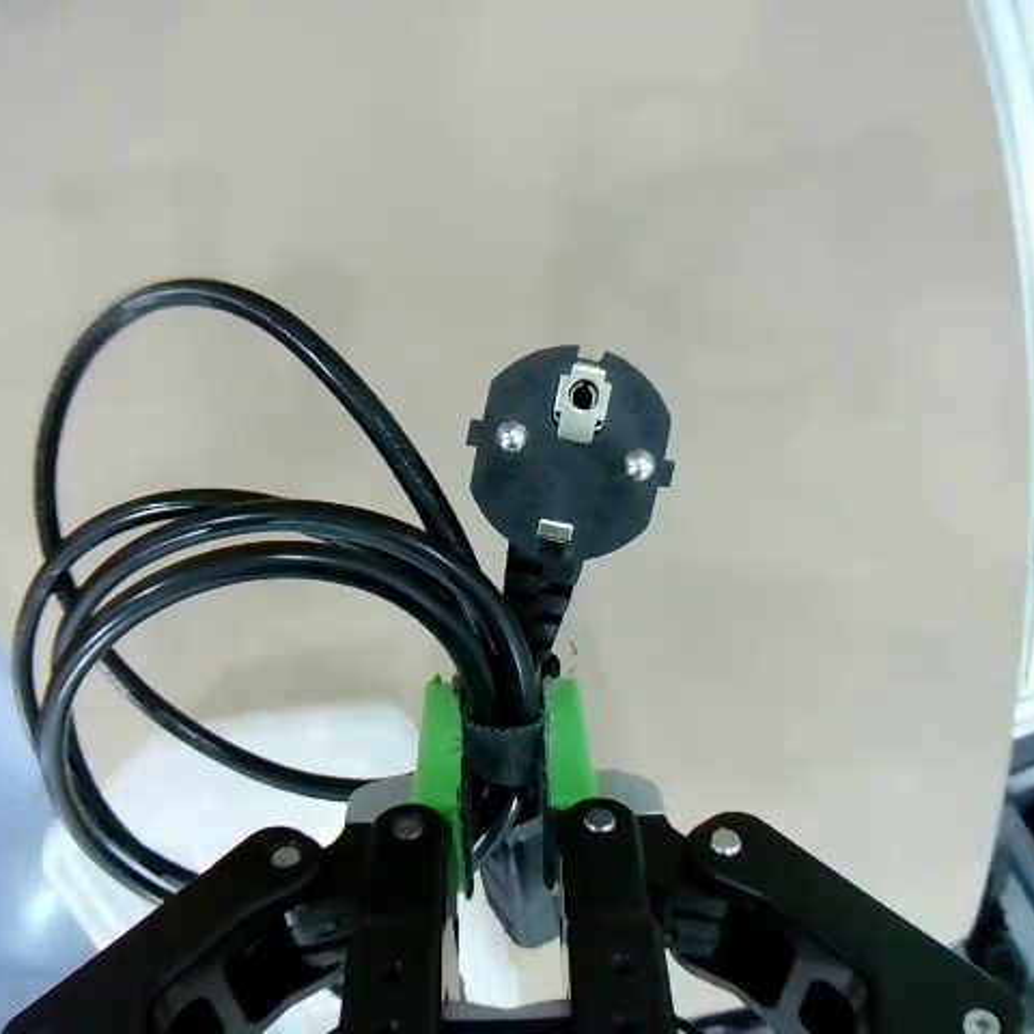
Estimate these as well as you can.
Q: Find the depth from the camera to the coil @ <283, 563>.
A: 13.7 cm.
